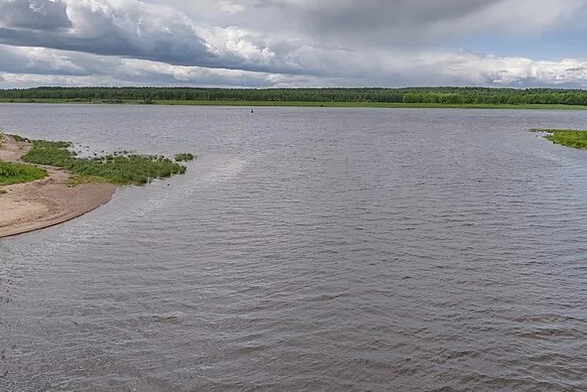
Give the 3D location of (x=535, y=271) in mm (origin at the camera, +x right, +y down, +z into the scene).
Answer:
(9428, 2962, 20574)

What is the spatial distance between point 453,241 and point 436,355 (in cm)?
1171

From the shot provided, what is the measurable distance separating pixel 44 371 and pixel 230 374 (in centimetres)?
445

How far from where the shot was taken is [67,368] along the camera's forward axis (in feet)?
49.9

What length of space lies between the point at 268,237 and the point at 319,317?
10.1 m

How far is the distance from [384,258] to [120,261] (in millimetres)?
10546

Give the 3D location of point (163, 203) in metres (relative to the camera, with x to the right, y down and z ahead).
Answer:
(-7.63, 0.27, 36.61)

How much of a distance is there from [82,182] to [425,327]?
35033 mm

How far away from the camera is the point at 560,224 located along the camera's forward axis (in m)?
27.7

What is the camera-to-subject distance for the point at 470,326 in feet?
52.5

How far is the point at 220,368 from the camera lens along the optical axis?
14.6m

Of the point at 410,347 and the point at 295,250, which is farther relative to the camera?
the point at 295,250

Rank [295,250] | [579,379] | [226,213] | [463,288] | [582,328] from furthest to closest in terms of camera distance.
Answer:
1. [226,213]
2. [295,250]
3. [463,288]
4. [582,328]
5. [579,379]

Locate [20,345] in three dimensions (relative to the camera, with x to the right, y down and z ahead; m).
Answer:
(-6.86, 3.75, 16.76)

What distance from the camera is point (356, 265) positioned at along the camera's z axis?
22262mm

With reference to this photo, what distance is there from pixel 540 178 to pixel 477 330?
3261cm

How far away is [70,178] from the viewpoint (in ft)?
152

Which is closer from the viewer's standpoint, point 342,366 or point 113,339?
point 342,366

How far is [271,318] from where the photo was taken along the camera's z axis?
1747cm

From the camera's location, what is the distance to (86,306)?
63.7 feet

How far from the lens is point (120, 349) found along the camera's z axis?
16036mm

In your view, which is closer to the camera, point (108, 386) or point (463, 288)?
point (108, 386)

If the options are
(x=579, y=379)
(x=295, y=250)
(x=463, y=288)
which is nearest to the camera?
(x=579, y=379)
